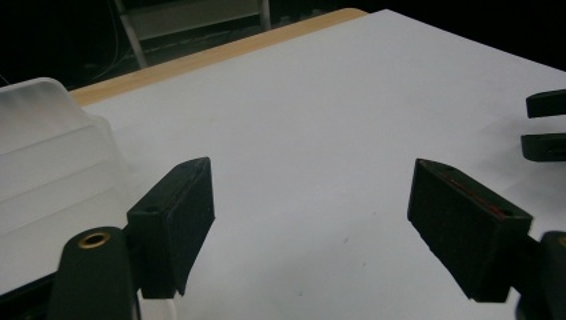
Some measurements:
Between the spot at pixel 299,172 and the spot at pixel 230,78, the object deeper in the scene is the spot at pixel 230,78.
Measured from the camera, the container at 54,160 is 233 millimeters away.
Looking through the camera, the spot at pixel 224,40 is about 1776 millimeters away.
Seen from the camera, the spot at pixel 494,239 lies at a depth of 66 millimeters.
